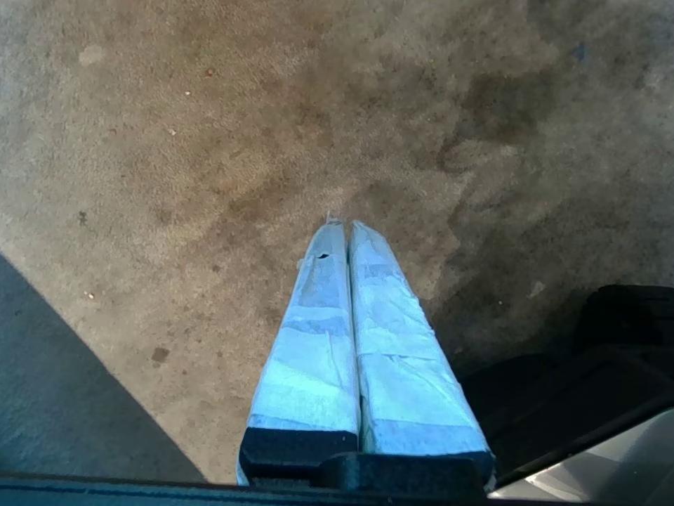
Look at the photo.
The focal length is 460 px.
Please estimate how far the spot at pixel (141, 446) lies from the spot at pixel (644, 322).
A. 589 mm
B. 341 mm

A

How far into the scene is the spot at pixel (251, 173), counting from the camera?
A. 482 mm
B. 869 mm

A

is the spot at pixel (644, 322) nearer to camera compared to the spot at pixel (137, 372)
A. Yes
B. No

A

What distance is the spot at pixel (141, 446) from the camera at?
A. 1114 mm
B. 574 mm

B

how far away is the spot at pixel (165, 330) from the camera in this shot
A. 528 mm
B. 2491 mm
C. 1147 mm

A

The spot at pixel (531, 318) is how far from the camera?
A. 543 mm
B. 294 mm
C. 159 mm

A

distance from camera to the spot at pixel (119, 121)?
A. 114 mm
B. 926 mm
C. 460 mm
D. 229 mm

C

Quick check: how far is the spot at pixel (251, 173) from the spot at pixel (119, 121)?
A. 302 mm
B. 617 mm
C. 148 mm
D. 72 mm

C

